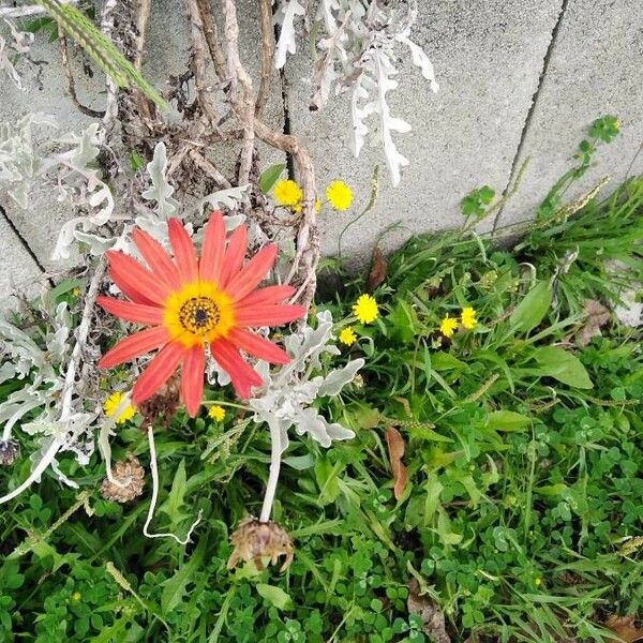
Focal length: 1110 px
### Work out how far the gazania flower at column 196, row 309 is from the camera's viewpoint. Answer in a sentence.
The range from the camera to the gazania flower at column 196, row 309 is 43.1 cm.

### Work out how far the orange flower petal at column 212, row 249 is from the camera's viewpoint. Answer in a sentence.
The range from the camera to the orange flower petal at column 212, row 249 is 42.7 cm.

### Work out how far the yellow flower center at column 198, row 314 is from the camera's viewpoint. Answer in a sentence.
The range from the camera to the yellow flower center at column 198, row 314 is 42.9 cm.

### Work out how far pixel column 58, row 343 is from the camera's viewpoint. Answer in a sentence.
The range from the camera to pixel column 58, row 343 is 52.7 cm.

